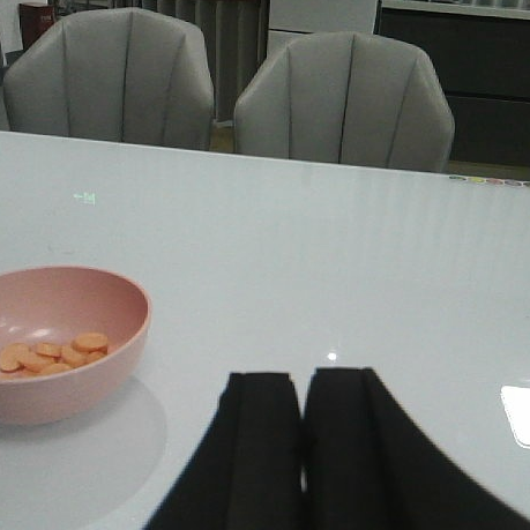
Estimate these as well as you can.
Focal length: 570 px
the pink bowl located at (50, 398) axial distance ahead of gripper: 0.165 m
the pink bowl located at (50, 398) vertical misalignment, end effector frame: 0.110 m down
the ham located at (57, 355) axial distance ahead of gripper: 0.245 m
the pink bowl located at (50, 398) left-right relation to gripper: Left
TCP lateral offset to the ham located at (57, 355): 0.164 m to the left
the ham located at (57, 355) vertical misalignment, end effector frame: 0.129 m down
